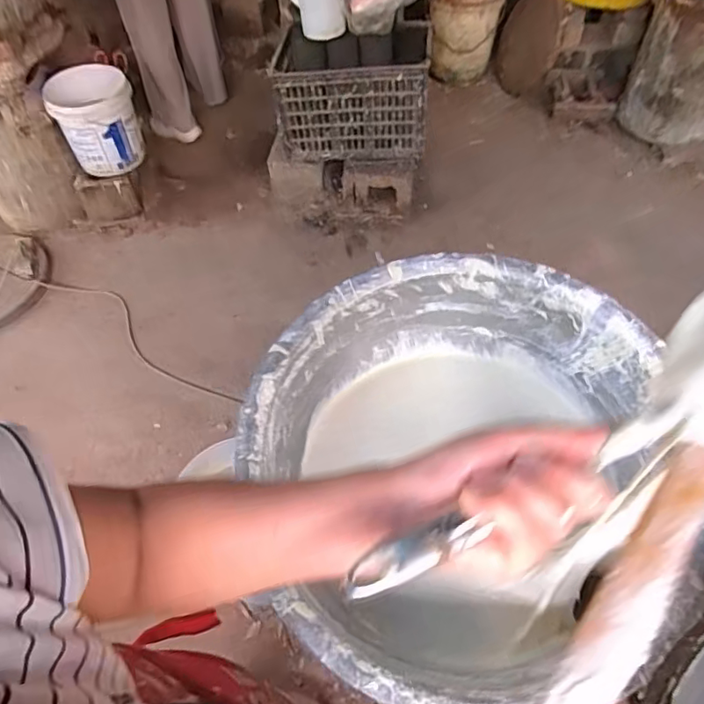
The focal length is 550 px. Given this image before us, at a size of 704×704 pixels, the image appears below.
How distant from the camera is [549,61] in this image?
80.30 inches

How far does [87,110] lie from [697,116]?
202.0 centimetres

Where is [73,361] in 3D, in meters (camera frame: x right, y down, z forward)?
(-0.863, 0.031, 1.685)

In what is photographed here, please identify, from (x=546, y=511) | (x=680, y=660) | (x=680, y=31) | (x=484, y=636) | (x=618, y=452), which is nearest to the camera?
(x=546, y=511)

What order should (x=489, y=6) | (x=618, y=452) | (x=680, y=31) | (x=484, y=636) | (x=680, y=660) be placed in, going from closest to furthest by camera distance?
(x=618, y=452), (x=680, y=660), (x=484, y=636), (x=680, y=31), (x=489, y=6)

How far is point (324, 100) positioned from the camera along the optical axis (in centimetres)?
171.2

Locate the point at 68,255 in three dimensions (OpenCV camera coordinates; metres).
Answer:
(-1.001, -0.341, 1.930)

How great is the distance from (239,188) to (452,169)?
810 millimetres

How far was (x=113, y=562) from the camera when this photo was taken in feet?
1.05

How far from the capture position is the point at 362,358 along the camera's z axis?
2.789ft

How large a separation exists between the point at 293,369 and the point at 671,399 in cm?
49.7

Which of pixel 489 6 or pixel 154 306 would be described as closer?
pixel 154 306

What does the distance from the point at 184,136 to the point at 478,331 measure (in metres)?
1.93

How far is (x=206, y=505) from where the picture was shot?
0.32m

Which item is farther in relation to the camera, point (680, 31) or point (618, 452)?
point (680, 31)

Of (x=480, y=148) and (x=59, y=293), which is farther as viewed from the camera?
(x=480, y=148)

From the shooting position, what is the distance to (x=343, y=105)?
172.5cm

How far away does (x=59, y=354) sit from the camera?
1701 millimetres

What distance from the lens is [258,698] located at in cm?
61.5

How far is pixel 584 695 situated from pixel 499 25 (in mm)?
2470

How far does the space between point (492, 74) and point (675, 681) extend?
240.0 centimetres

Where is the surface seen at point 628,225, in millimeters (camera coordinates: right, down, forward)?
(911, -416, 1813)

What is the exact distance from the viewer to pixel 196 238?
2015 millimetres
